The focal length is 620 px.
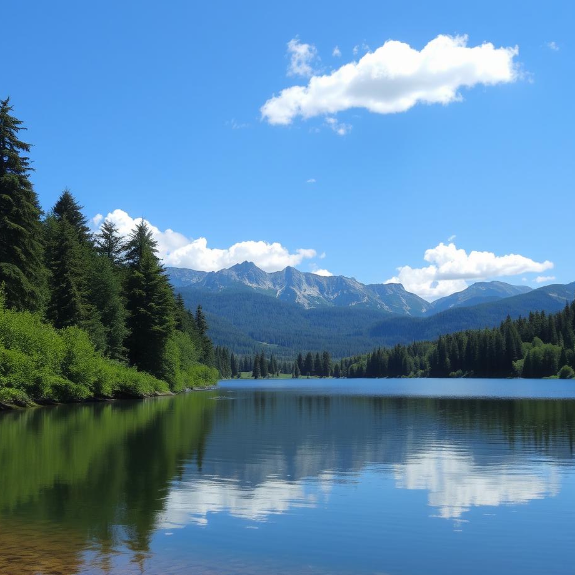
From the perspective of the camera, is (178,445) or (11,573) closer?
(11,573)

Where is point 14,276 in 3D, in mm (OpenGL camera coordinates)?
(-22089, 880, -50005)

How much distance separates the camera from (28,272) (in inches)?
2059

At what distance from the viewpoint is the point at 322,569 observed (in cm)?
1063

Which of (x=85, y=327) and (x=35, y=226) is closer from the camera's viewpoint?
(x=35, y=226)

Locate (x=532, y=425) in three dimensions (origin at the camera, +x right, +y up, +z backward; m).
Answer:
(15.29, -8.62, -38.33)

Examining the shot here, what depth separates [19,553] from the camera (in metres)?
11.1

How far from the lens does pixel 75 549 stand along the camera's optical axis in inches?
452

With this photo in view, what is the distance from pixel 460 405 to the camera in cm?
5888

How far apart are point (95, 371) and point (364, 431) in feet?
109

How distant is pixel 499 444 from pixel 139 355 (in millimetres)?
58078

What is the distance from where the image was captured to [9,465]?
816 inches

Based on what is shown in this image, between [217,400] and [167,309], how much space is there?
46.5 feet

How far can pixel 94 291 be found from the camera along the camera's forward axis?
71.3 m

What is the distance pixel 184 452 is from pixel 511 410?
3469 centimetres

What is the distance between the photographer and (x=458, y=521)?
14314mm

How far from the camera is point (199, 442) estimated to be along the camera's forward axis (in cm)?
2932

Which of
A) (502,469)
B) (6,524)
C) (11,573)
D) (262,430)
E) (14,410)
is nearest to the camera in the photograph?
(11,573)

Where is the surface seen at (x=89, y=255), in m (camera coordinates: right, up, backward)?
(-24.10, 3.84, -75.19)

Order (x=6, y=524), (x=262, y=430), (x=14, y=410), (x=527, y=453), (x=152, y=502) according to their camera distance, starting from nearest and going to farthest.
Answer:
(x=6, y=524) < (x=152, y=502) < (x=527, y=453) < (x=262, y=430) < (x=14, y=410)

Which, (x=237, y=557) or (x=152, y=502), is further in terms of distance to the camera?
(x=152, y=502)

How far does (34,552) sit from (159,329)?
6722 cm

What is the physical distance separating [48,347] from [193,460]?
98.1ft
